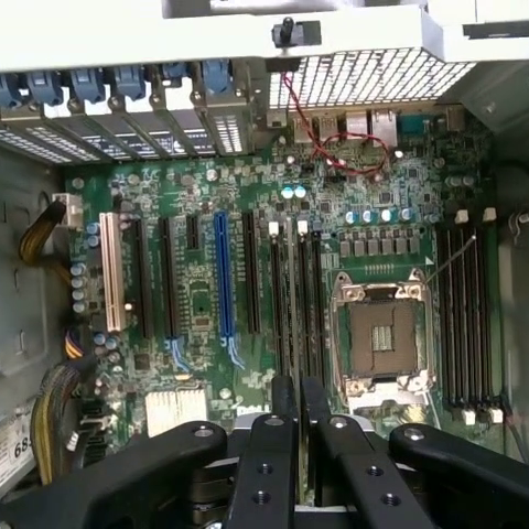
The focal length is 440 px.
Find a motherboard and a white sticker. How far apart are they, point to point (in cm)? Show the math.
Motherboard: at (227, 272), depth ≈ 32.2 cm
White sticker: at (2, 452), depth ≈ 24.9 cm
Difference across the image ≈ 16.2 cm
Depth difference = 32.2 − 24.9 = 7.3 cm
Total distance = √(difference across the image² + depth difference²) = √(16.2² + 7.3²) = 17.8 cm
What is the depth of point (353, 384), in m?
0.327
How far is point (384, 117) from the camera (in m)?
0.295
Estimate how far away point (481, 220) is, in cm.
31.9
